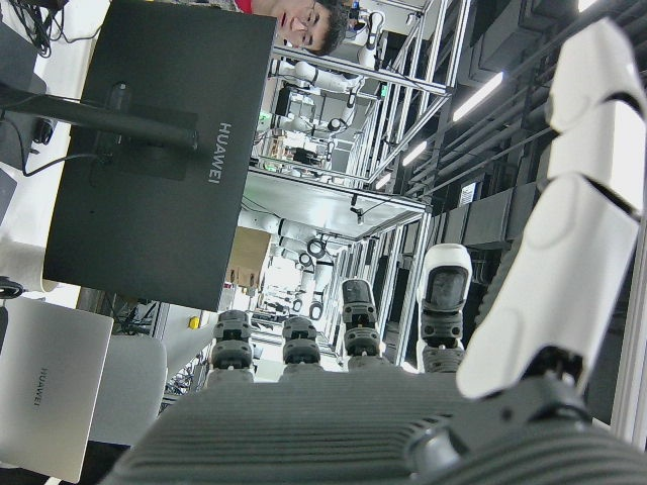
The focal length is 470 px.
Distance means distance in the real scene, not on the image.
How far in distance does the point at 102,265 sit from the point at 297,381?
747 millimetres

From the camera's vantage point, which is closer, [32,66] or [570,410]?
[570,410]

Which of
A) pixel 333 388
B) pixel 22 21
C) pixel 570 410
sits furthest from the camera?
pixel 22 21

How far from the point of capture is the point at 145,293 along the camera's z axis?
30.01 inches

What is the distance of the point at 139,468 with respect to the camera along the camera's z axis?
91mm

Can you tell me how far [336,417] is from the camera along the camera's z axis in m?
0.104

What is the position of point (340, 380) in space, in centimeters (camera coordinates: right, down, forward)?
(0.4, 3.4, 11.9)

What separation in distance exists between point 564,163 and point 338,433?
0.077 m

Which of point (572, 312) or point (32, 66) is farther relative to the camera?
point (32, 66)

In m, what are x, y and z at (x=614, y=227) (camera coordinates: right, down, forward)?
(0.059, -0.004, 0.095)

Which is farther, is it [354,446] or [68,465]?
[68,465]

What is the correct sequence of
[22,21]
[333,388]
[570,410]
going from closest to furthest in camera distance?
[570,410] < [333,388] < [22,21]

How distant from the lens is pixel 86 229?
780 millimetres

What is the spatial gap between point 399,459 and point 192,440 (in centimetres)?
4.2

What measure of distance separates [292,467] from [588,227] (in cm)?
7.8

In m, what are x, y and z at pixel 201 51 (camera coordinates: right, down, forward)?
(-0.212, -0.337, 0.808)

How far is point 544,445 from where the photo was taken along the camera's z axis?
8.3cm

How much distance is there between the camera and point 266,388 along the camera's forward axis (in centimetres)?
11.4

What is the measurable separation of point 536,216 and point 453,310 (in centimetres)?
10.4

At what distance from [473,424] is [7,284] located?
0.817 metres

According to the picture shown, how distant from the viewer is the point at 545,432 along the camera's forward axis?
8.4 cm

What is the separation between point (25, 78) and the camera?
0.734m

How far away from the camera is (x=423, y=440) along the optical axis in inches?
3.80
